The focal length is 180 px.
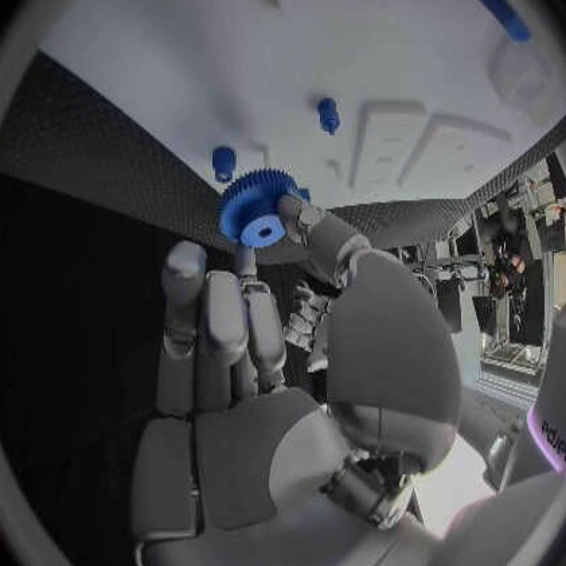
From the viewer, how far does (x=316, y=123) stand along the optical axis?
12.2cm

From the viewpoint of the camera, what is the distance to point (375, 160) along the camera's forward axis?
0.505 ft

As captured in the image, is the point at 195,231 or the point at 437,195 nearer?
the point at 437,195

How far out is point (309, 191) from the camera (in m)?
0.223

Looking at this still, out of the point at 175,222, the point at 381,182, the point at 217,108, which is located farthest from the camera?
the point at 175,222

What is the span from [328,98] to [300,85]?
0.023 meters

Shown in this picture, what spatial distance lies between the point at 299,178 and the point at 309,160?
28 mm

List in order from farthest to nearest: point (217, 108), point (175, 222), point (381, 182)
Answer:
point (175, 222), point (381, 182), point (217, 108)

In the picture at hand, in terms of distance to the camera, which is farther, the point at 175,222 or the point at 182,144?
the point at 175,222

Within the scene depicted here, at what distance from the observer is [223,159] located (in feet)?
0.440

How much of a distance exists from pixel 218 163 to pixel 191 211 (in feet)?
0.453

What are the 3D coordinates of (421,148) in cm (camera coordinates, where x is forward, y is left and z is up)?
(12.7, -13.4, 10.6)

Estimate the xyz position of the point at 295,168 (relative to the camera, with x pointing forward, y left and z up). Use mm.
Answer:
(177, -12, 97)

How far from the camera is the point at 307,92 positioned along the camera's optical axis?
0.315 ft

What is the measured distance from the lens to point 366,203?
10.29 inches

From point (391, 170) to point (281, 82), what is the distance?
0.477 ft

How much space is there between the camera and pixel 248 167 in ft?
0.550

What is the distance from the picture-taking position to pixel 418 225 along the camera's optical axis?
1.148ft

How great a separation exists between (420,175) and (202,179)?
0.260 metres

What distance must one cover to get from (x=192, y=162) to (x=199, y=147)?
1.9cm

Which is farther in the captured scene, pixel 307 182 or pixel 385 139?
pixel 307 182

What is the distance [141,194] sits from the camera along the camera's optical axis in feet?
0.573

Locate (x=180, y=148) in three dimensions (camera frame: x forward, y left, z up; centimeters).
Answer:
(12.6, 8.8, 9.3)
